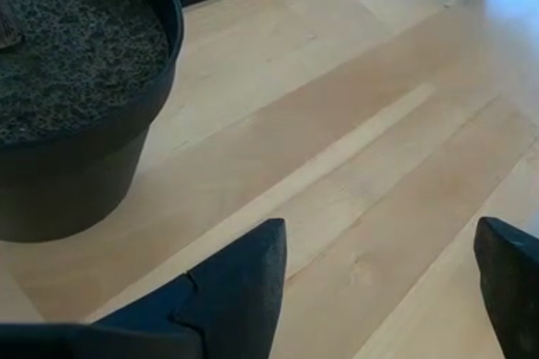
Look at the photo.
### How far must I translate sideways so my jaws align with the black pot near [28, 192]? I need it in cm.
left by 11.4cm

### Still short of the black pot after the jaws advance 1.9cm straight ahead? Answer yes or no.
yes

